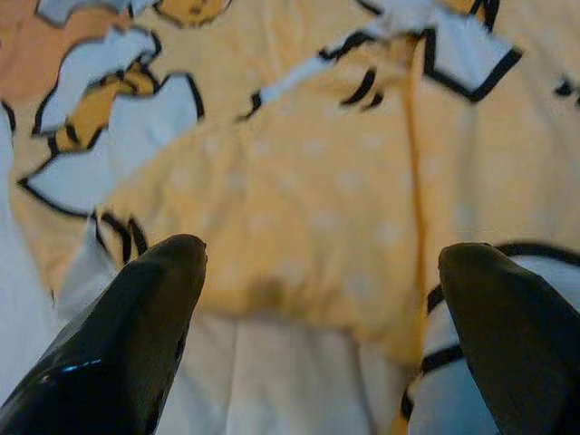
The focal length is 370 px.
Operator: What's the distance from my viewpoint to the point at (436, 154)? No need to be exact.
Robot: I'd say 7 in.
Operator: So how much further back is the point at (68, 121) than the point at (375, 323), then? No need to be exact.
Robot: About 5 in.
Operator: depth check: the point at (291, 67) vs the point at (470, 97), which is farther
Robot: the point at (291, 67)
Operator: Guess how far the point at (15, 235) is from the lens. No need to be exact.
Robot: That's 10 in.
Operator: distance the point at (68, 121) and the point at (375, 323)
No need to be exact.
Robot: I get 11 in.
